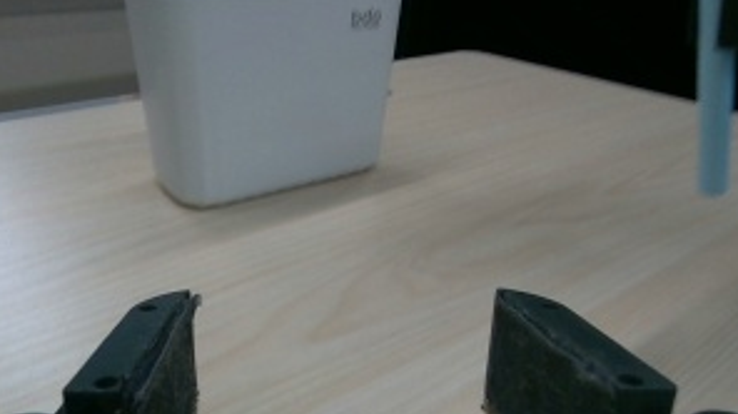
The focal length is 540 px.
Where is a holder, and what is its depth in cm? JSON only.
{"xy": [265, 86], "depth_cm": 28.3}
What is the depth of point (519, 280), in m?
0.26
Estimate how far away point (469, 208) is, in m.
0.32
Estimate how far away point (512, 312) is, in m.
0.09
